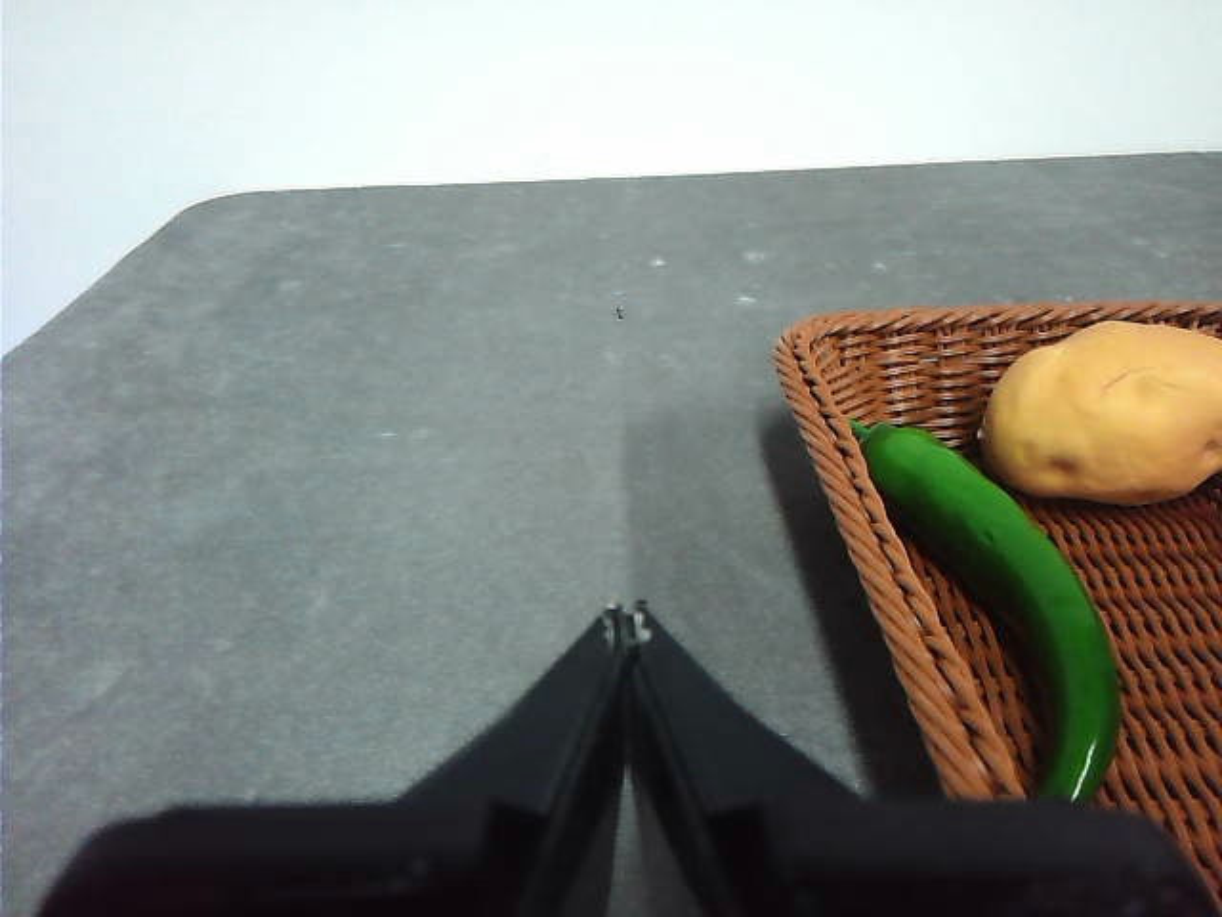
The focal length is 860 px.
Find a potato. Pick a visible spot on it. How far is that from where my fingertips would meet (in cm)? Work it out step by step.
Where the fingertips would meet: at (625, 634), depth: about 13.3 cm
Potato: at (1104, 415), depth: about 28.7 cm
Forward = object depth - fingertip depth = 28.7 - 13.3 = 15.4 cm
Right of the fingertips: about 15.8 cm
Down from the fingertips: about -4.1 cm
Distance = sqrt(forward^2 + right^2 + down^2) = sqrt(15.4^2 + 15.8^2 + (-4.1)^2) = 22.4 cm
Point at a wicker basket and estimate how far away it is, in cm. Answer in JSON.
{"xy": [923, 367], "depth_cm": 35.2}
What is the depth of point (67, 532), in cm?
34.5
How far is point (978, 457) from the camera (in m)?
0.342
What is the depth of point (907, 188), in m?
0.685
